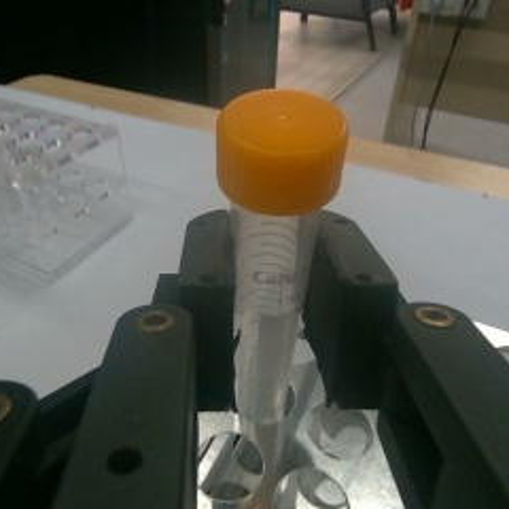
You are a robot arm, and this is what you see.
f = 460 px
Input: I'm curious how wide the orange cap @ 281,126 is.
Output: 0.7 inches
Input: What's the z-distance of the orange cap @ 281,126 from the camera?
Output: 2.5 inches
